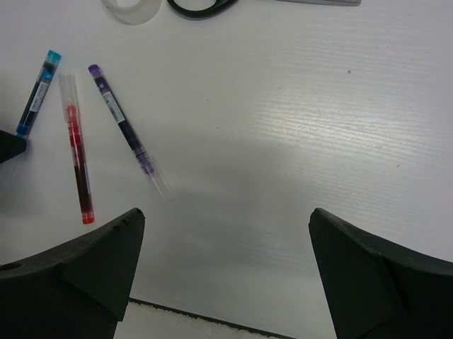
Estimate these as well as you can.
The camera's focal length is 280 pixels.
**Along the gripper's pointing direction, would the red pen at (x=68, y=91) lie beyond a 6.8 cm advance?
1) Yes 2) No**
1)

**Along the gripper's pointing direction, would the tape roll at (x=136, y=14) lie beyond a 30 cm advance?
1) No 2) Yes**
1)

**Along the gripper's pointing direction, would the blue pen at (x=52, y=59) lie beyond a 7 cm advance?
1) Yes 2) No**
1)

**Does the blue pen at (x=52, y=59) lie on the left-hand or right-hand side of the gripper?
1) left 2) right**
1)

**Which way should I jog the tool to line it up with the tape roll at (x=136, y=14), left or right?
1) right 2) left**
2)

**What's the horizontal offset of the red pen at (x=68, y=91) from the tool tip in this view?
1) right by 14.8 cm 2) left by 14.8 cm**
2)

